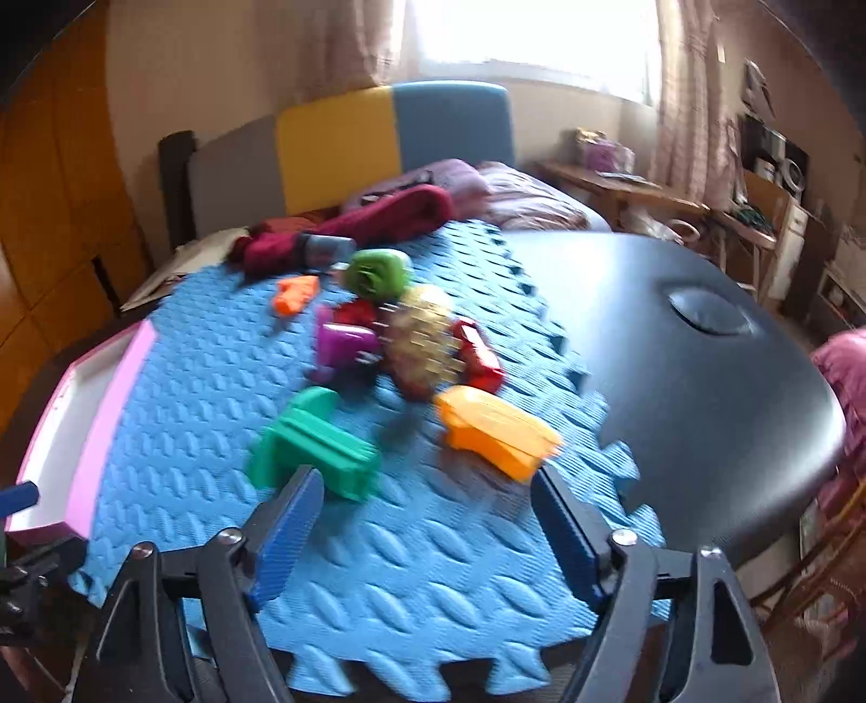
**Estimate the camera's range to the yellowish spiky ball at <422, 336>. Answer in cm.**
19.7

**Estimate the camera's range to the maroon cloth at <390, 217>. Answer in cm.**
40.5

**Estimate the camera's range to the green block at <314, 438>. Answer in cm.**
16.5

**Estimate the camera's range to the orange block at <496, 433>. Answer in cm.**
17.0

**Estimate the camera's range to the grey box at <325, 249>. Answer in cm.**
36.0

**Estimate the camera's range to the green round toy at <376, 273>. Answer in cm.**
28.6

